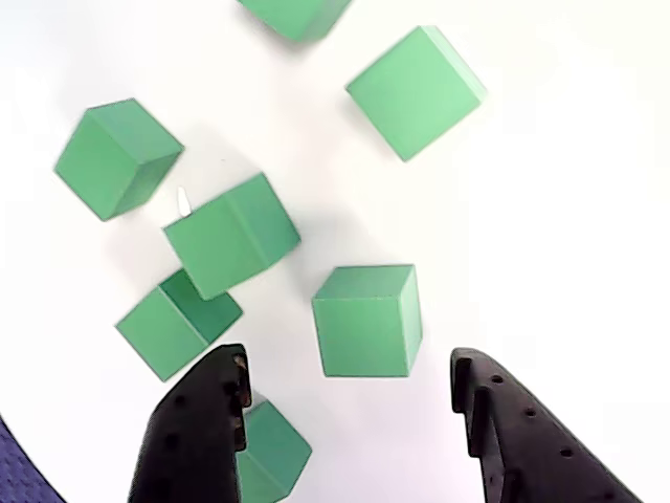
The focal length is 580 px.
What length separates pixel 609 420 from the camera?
6.03 inches

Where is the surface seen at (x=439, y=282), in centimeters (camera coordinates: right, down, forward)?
(1.6, 0.9, 15.1)

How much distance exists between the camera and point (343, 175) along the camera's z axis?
14.6cm

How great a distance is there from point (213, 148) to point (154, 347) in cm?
5.7

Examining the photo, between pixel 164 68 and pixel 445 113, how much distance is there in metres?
0.08

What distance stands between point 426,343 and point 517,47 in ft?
0.27

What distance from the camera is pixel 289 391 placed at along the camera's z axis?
176 mm

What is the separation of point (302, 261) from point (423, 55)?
0.07 m

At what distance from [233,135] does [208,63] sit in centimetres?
2.1

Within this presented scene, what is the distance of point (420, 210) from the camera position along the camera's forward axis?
14.6 centimetres

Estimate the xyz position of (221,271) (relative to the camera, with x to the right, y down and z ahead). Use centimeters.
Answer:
(-3.7, 0.6, 13.3)

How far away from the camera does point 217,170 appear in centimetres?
15.1

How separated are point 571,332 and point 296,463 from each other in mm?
93

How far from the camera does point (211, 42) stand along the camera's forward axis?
139 mm

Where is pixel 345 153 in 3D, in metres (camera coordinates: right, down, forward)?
(-0.008, -0.024, 0.144)

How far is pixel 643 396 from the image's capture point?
14.8 cm

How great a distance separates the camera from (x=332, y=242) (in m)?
0.15

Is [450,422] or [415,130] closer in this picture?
[415,130]

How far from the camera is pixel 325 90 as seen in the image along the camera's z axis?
0.14 meters
